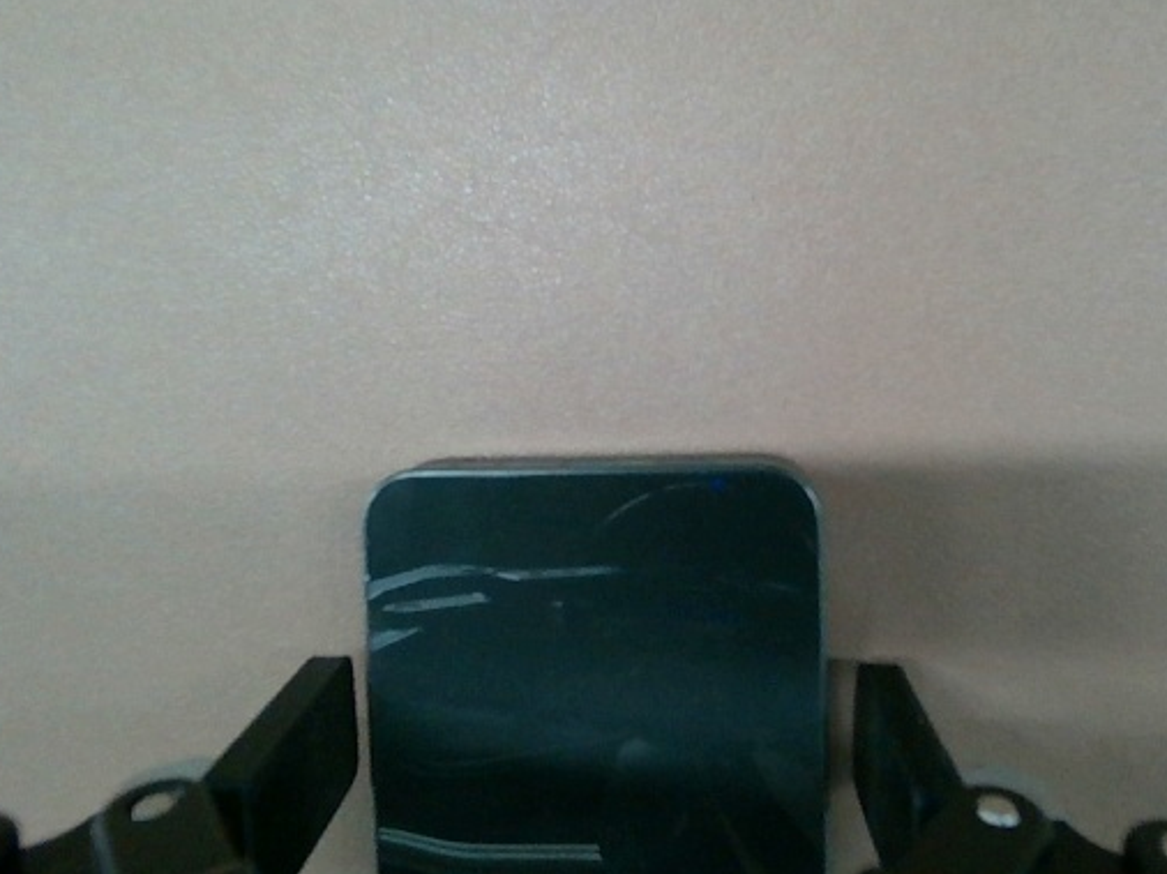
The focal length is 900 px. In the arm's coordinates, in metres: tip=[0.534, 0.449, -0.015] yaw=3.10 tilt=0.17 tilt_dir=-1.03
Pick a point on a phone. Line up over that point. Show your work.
Phone: at (598, 635)
Where the gripper would land: (613, 688)
Gap right in the picture ≈ 0.002 m
Gap up in the picture ≈ 0.017 m
Picture right, in the arm's axes = (cos(yaw), sin(yaw)) = (cos(3.10), sin(3.10)) = (-0.999, 0.042)
Picture up, in the arm's axes = (-sin(yaw), cos(yaw)) = (-0.042, -0.999)
Move = gap right × picture right + gap up × picture up = 0.002 × (-0.999, 0.042) + 0.017 × (-0.042, -0.999) = (-0.003, -0.017) m
New position = tip + move = (0.534, 0.449) + (-0.003, -0.017) = (0.531, 0.432) m
Length of the move = √((-0.003)² + (-0.017)²) = 0.017 m
Lined up before moving (within 0.02 m)? 0.017 < 0.02, so yes
